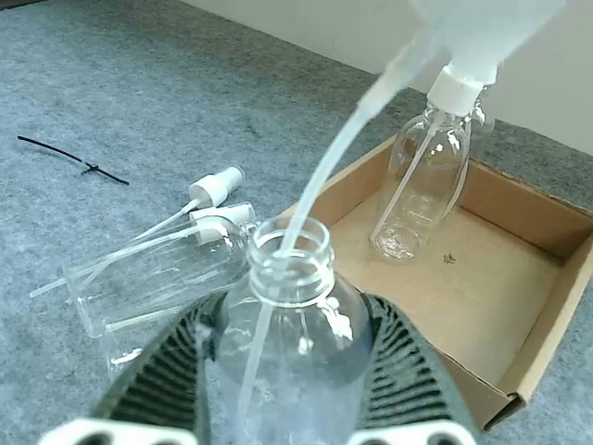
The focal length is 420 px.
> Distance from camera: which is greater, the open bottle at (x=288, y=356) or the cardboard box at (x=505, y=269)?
The cardboard box
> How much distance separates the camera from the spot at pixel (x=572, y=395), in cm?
22.2 cm
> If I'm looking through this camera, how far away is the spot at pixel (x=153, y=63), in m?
0.464 m
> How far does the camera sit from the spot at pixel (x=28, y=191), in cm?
30.2 cm
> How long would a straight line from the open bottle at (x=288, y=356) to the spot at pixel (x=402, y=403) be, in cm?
3.2 cm
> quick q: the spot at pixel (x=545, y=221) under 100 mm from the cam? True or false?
False
